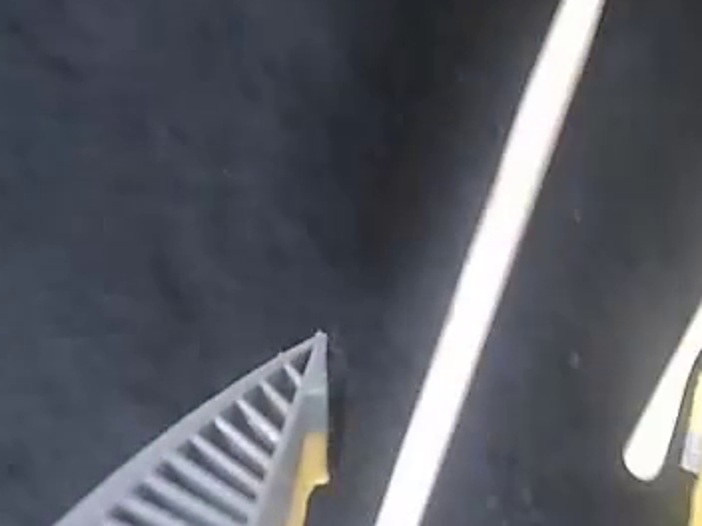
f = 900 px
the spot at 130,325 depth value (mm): 162
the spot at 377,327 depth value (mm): 149
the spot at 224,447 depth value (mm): 105
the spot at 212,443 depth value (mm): 106
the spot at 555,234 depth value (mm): 136
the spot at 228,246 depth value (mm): 153
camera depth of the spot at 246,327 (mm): 156
